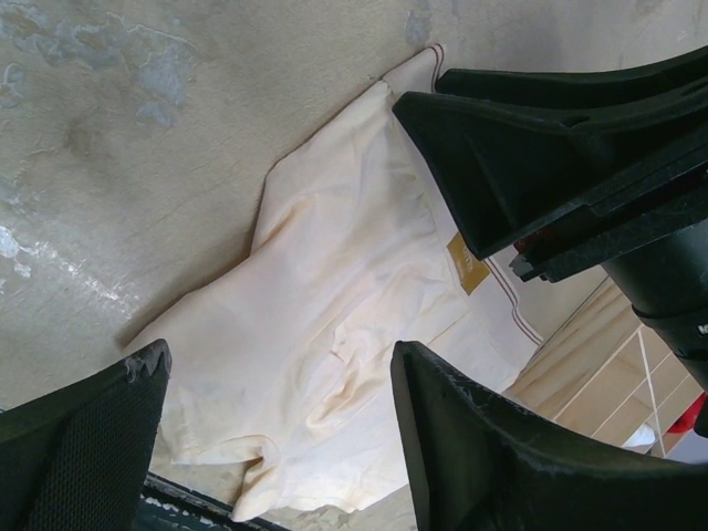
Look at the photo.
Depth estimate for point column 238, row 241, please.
0.226 m
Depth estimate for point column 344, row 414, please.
0.332 m
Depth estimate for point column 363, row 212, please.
0.260 m
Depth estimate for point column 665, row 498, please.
0.047 m
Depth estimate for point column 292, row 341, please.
0.275 m
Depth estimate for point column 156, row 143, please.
0.184 m
